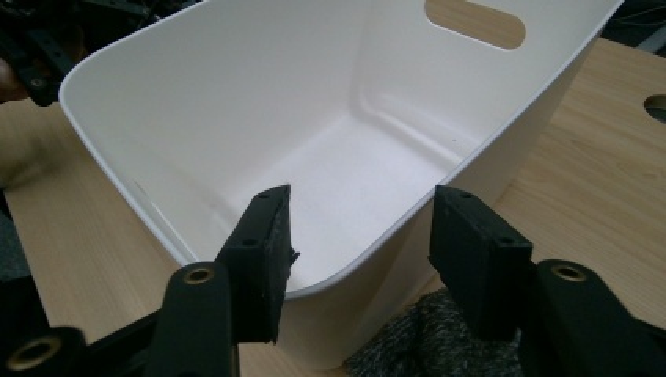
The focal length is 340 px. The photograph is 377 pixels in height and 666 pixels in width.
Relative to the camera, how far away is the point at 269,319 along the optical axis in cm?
7.4

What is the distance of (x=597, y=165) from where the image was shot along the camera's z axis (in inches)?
11.48

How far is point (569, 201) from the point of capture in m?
0.27

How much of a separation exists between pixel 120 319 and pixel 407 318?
0.20 meters

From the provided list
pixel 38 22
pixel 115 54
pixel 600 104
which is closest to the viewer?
pixel 115 54

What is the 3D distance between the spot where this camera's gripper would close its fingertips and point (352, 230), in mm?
155

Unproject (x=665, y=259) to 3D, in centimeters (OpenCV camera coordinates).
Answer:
(23.4, 5.0, 23.9)

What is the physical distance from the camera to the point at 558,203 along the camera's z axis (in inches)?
10.72

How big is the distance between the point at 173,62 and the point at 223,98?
4.3cm

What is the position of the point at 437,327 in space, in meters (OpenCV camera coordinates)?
(0.064, 0.085, 0.208)

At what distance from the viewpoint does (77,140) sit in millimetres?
359

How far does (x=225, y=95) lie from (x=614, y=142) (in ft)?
1.12

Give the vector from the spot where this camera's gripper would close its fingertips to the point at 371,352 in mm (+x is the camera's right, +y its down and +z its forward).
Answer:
(15, 92, 92)

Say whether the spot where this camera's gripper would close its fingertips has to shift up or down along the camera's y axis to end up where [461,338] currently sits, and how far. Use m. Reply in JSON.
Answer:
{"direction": "down", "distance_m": 0.084}

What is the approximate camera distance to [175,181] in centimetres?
24.8

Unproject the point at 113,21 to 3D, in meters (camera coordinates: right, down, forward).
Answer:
(-0.169, -0.129, 0.262)

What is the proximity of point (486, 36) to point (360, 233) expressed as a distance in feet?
1.06

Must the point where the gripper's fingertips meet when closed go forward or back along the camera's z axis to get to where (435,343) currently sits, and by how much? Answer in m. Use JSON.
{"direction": "forward", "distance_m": 0.091}

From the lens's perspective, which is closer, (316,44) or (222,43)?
(222,43)

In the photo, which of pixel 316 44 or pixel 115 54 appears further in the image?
pixel 316 44

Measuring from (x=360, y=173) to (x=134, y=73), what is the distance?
181 mm

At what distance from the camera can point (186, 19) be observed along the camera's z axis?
218 mm

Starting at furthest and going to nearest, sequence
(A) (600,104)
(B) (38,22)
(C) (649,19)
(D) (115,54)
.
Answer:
(C) (649,19) > (A) (600,104) > (B) (38,22) > (D) (115,54)

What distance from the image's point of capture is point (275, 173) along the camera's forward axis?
0.30m

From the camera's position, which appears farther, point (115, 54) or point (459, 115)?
point (459, 115)

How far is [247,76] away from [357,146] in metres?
0.12

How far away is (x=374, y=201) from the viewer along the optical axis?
11.01 inches
